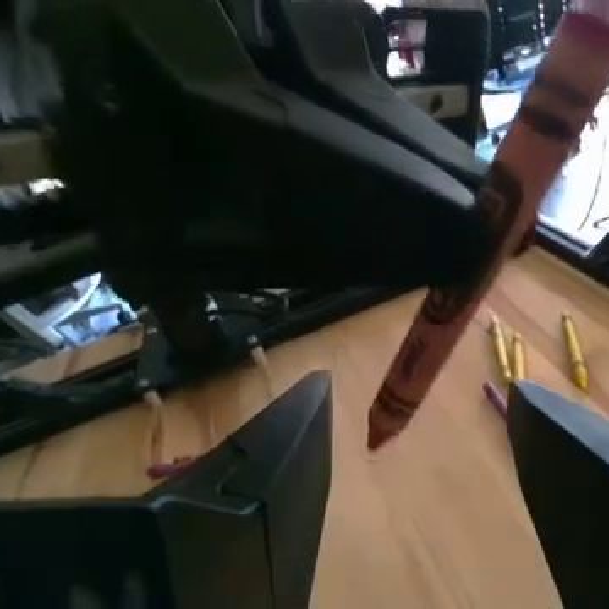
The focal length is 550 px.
[request] Relative to where the hand is now, is the yellow crayon at [565, 320] left or right?
[reply] I'm going with right.
[request] Q: how far are the fingertips from the red crayon at [525, 151]?
[reply] roughly 5.4 cm
[request] How far in front of the end effector tip, along its axis, is the yellow crayon at [565, 320]?
[reply] 32.6 cm or so.
